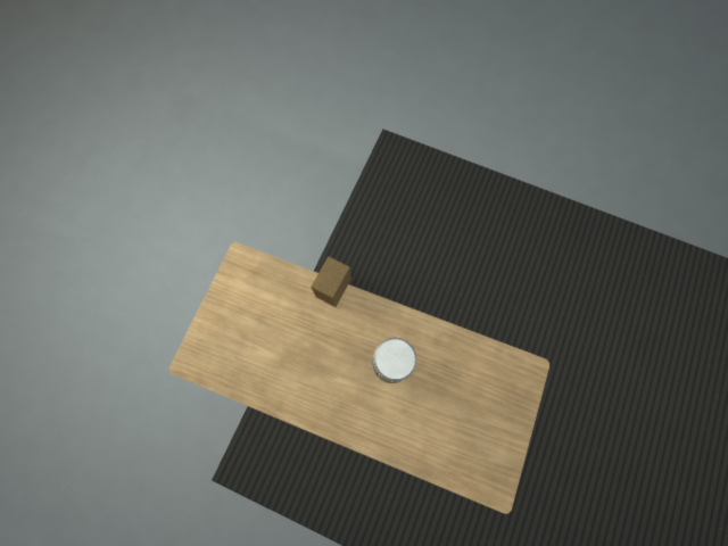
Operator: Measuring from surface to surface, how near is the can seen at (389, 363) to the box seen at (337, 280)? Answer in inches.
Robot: 4.7
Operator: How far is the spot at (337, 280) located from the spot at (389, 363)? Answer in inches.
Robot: 7.0
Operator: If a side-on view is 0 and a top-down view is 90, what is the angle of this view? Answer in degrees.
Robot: 74
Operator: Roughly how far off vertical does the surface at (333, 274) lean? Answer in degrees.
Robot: 90
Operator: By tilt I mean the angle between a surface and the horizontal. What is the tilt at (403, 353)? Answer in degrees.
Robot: 0
